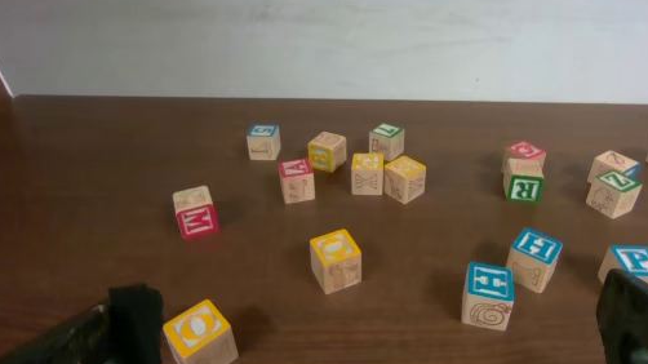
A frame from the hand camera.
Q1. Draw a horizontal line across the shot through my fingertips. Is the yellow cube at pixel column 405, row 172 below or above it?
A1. above

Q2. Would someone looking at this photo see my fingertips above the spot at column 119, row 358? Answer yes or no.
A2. yes

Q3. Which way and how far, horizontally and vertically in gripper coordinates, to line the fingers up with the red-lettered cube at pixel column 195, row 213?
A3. left: 0.145 m, then down: 0.128 m

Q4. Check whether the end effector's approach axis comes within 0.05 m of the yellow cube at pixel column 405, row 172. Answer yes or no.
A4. no

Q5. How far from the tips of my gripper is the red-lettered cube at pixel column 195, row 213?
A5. 0.297 m

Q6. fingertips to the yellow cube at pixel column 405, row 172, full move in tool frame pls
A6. right: 0.037 m, then down: 0.117 m, then forward: 0.280 m

